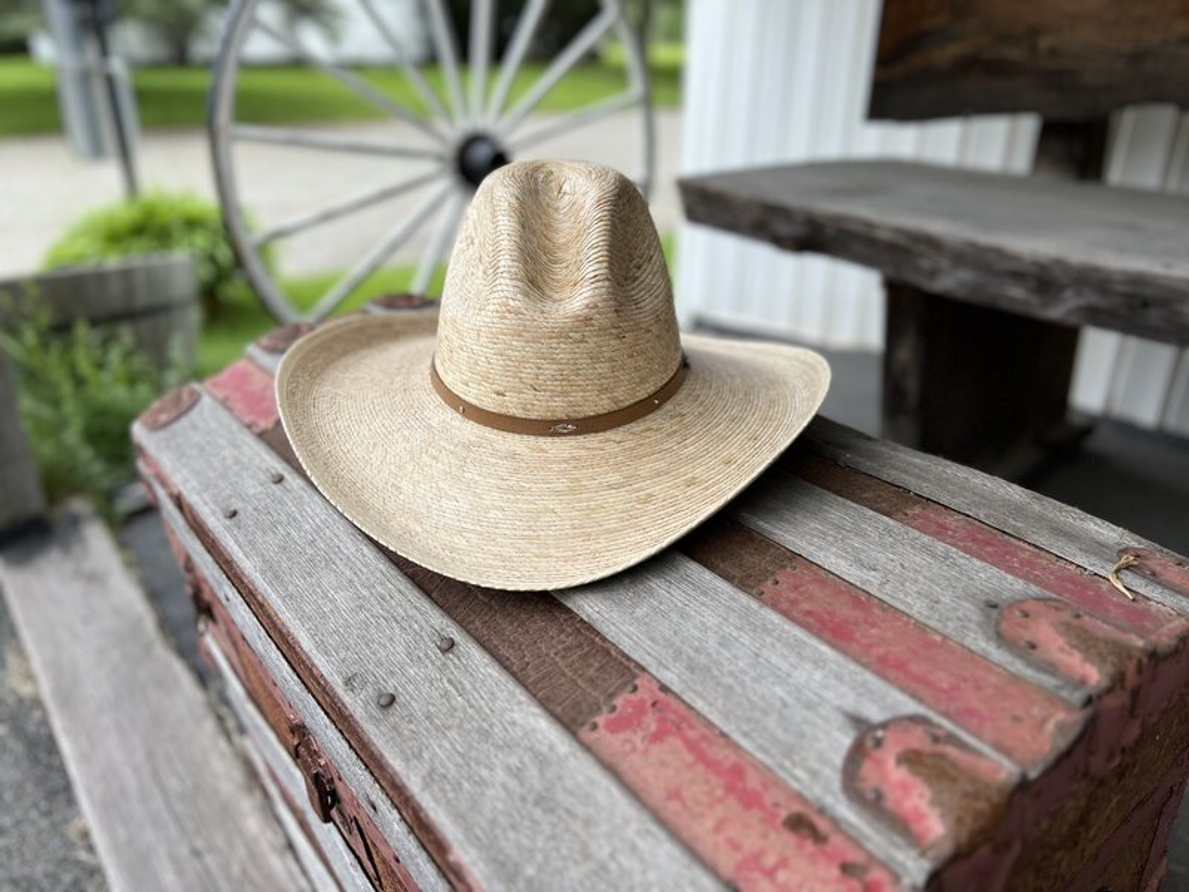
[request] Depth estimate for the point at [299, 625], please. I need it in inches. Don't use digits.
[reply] Thirty inches
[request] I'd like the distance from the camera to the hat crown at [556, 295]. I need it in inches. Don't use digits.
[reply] Thirty-two inches
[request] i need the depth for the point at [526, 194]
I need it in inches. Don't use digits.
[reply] Thirty-three inches
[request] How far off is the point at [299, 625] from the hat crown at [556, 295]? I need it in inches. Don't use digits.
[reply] Ten inches
